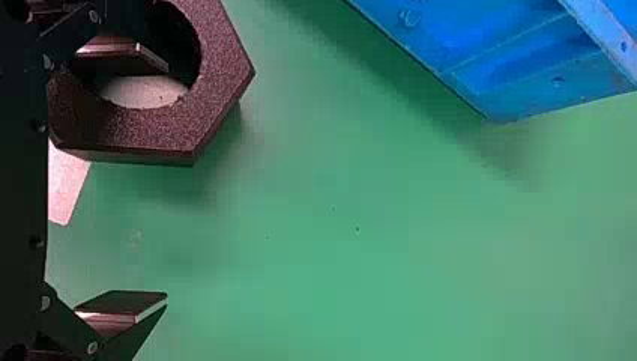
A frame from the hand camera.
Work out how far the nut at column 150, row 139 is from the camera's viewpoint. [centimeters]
12.9 cm.
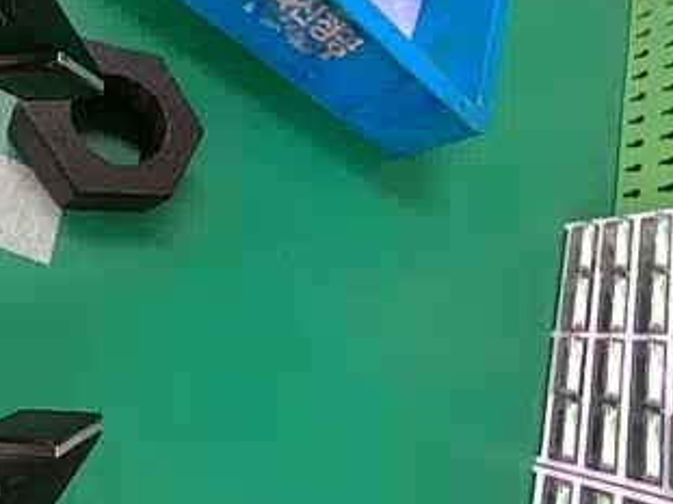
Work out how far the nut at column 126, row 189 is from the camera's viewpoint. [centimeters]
24.7 cm.
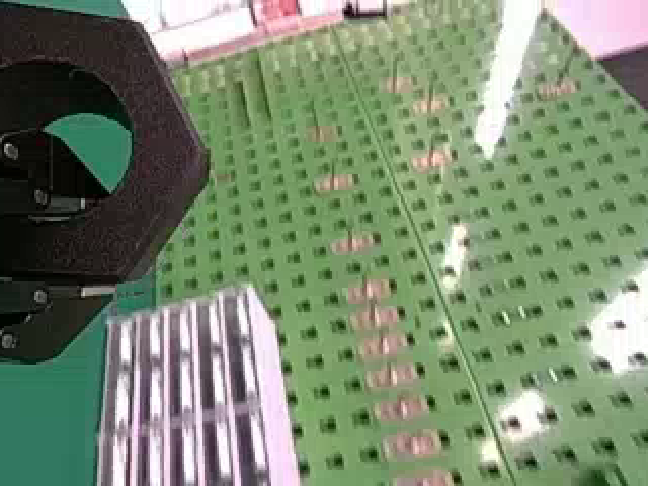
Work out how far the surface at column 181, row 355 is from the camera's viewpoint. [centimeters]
56.0 cm.
